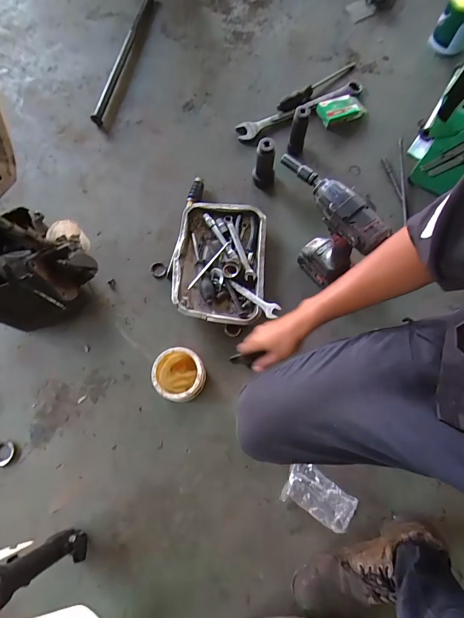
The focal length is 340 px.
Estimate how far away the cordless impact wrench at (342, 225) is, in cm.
71.5
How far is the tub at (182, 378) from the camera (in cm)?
71.8
